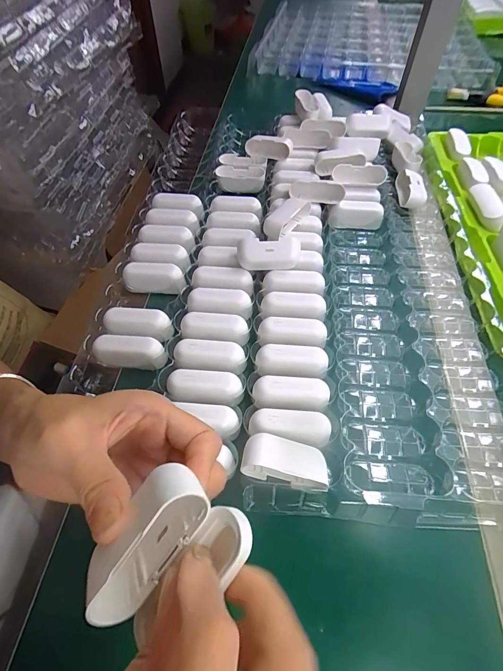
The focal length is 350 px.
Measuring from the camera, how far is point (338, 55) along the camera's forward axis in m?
0.724

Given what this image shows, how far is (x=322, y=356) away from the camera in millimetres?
304

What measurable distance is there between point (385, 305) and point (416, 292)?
3.8 centimetres

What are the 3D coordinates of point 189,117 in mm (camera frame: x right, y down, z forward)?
(-102, -356, 569)

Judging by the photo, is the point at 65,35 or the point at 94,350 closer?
the point at 94,350

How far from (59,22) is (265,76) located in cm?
42.6

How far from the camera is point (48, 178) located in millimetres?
706

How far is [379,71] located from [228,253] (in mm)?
596

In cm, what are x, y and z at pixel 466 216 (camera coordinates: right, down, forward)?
(25.6, -14.2, 41.4)

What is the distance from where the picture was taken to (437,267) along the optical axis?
397 mm

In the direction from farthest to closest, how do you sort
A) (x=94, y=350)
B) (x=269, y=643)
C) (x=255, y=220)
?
(x=255, y=220), (x=94, y=350), (x=269, y=643)

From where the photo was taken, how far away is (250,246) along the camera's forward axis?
1.177 ft

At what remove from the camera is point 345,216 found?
0.425 m

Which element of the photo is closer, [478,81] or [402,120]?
[402,120]

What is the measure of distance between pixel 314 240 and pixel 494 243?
19.9cm

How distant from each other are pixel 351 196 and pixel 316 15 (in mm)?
786

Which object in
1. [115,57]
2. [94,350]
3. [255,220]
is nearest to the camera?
[94,350]

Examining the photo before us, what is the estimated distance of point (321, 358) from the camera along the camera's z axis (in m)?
0.303

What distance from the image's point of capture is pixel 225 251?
37.7cm

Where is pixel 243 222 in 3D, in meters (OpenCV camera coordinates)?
(-0.009, -0.132, 0.409)

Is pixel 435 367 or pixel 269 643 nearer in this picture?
pixel 269 643

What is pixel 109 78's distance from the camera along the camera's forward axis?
0.870 meters

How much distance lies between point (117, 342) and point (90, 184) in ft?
2.342
